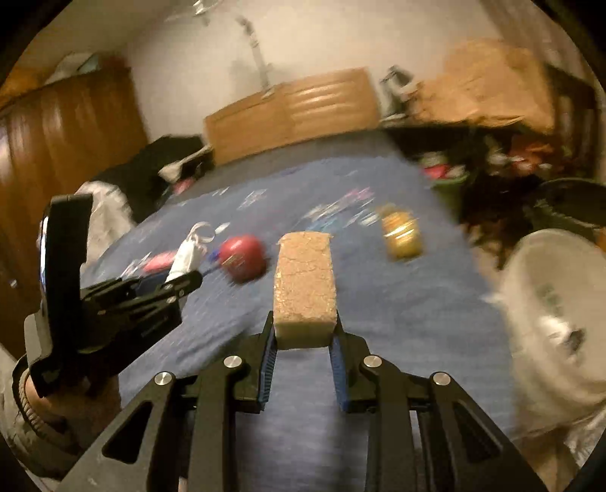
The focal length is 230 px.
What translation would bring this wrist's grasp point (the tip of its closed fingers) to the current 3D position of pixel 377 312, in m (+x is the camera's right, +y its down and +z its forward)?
(0.075, 0.020, 0.096)

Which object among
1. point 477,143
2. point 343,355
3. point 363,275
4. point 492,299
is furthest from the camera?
point 477,143

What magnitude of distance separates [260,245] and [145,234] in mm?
844

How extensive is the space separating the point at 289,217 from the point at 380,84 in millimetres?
1675

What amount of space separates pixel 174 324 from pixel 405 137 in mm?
1376

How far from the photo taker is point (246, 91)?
5.325 ft

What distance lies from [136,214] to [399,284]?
6.413 feet

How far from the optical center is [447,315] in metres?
0.197

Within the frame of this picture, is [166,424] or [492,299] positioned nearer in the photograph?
[166,424]

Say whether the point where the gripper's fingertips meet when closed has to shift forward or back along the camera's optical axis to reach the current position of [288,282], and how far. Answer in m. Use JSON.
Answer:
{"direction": "back", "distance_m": 0.024}

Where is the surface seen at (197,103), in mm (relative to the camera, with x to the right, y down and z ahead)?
(-1020, -1494, 1733)

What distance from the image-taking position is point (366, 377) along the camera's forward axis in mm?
69

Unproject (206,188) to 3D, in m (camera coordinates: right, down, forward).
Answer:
(-0.583, -0.420, 1.297)

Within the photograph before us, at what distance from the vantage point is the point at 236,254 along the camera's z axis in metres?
0.344

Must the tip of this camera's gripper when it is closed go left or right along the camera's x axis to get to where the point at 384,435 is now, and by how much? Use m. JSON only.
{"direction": "right", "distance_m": 0.019}

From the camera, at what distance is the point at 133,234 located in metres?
0.971

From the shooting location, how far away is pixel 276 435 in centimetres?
15.6

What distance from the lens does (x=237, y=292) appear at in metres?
0.344

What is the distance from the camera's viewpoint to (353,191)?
0.552 meters

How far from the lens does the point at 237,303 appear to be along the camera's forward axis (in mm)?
321

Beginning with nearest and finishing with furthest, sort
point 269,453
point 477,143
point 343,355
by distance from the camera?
point 343,355, point 269,453, point 477,143

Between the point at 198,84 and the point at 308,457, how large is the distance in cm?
254.3

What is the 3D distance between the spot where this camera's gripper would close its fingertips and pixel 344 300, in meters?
0.136

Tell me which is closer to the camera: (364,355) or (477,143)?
(364,355)

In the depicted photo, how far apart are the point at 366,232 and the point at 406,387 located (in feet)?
1.071

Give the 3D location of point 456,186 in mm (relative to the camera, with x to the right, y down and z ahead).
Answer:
(826, -382, 1004)
